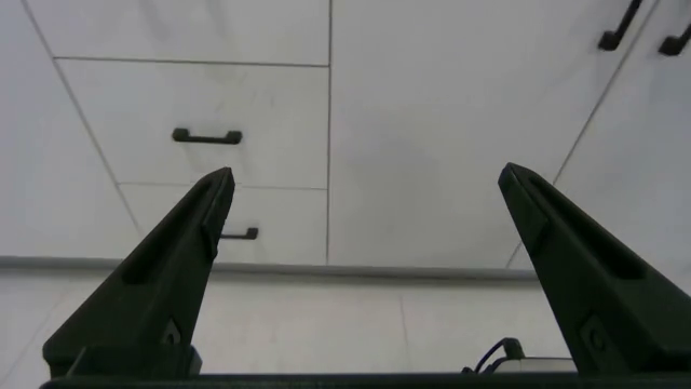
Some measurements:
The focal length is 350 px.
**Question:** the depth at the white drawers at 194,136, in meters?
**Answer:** 0.516 m

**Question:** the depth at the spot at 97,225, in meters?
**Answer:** 0.665 m

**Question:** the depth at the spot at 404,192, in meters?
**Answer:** 0.606 m

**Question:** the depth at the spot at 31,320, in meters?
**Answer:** 0.730 m

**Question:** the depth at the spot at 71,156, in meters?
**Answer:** 0.562 m

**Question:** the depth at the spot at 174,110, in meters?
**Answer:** 0.507 m

